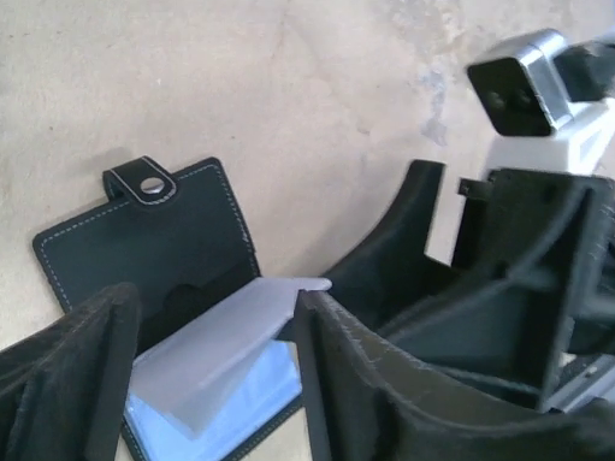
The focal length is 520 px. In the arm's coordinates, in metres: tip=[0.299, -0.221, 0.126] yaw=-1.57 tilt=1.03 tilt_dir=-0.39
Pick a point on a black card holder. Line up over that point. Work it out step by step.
Black card holder: pixel (163, 238)
Going straight down, the gripper lands at: (93, 278)
Gap right in the image ≈ 0.032 m
Gap up in the image ≈ 0.019 m
Image right, in the arm's axes = (cos(yaw), sin(yaw)) = (cos(-1.57), sin(-1.57)) = (0.001, -1.000)
Image up, in the arm's axes = (-sin(yaw), cos(yaw)) = (1.000, 0.001)
Move = gap right · image right + gap up · image up = 0.032 · (0.001, -1.000) + 0.019 · (1.000, 0.001) = (0.019, -0.032) m
New position = tip + move = (0.299, -0.221) + (0.019, -0.032) = (0.318, -0.253) m
Length of the move = √(0.019² + (-0.032)²) = 0.037 m
Lined up before the move (within 0.02 m)? 0.037 ≥ 0.02, so no
